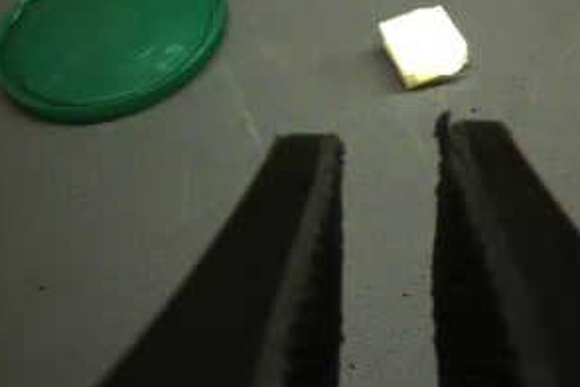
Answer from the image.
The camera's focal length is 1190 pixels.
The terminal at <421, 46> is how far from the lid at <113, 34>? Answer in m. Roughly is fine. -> Approximately 0.10 m.
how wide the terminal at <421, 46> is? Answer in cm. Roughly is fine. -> I'd say 2 cm.
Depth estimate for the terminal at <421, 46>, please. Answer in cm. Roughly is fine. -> About 35 cm.
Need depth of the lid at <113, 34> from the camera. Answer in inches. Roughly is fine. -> Its depth is about 15 in.
